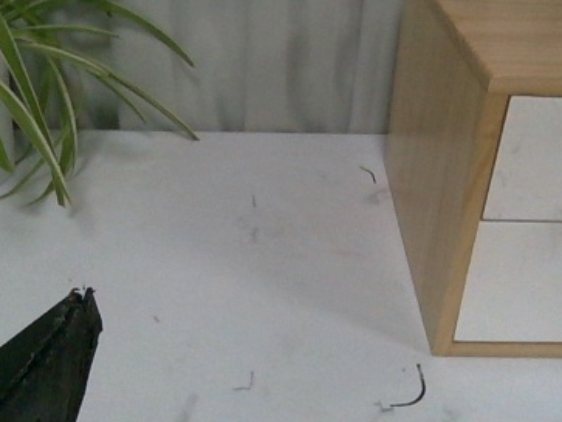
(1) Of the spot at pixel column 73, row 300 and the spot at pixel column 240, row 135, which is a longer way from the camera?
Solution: the spot at pixel column 240, row 135
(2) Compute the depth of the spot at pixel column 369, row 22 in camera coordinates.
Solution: 61.6 cm
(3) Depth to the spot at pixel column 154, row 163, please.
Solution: 65.1 cm
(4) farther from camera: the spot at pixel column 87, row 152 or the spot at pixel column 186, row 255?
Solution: the spot at pixel column 87, row 152
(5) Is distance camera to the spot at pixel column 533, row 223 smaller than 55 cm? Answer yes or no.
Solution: yes
